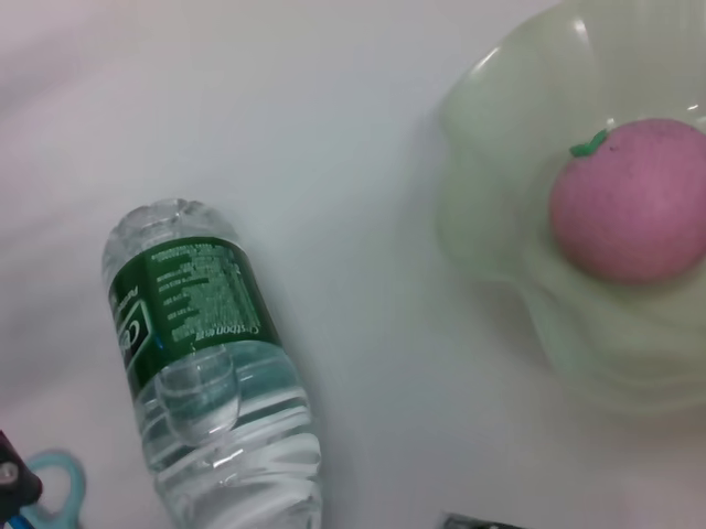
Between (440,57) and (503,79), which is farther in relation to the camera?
(440,57)

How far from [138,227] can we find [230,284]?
0.048 m

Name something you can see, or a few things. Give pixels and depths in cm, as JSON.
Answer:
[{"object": "peach", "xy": [629, 198], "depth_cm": 24.4}, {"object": "bottle", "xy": [210, 363], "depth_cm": 23.0}, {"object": "plate", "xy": [498, 98], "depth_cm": 29.5}]

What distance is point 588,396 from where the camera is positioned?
260mm

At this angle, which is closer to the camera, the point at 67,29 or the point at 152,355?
the point at 152,355

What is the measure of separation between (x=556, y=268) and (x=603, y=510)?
97mm

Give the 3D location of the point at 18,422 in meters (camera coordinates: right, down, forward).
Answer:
(-0.150, 0.069, 0.295)

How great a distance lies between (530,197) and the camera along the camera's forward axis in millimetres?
298

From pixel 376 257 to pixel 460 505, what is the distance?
117 millimetres

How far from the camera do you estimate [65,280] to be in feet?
1.103

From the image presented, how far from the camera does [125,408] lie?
29.1 cm

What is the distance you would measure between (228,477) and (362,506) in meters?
0.062

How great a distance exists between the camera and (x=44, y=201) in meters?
0.371

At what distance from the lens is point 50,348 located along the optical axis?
0.315 metres

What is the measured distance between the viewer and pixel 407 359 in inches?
11.07

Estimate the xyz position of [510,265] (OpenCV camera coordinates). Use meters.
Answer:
(0.058, 0.000, 0.260)

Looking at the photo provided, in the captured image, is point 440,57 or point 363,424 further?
point 440,57

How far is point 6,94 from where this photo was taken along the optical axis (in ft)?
1.413
